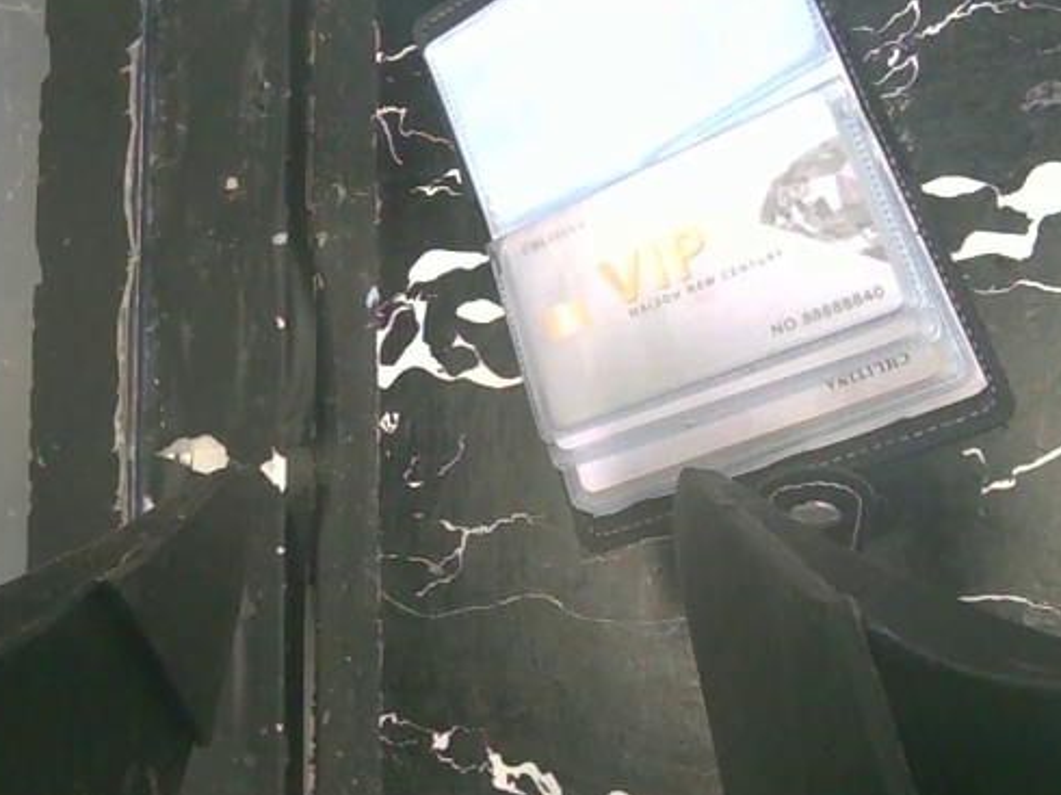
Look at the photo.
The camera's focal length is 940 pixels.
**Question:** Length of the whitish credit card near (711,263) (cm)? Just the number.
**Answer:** 8.9

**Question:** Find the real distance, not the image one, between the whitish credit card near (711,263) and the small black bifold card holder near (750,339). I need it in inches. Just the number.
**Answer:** 0.8

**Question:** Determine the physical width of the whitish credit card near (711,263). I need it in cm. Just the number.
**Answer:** 5.3

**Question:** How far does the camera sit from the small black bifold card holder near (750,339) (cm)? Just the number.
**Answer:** 21.4

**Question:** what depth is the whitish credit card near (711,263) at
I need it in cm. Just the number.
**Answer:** 22.0

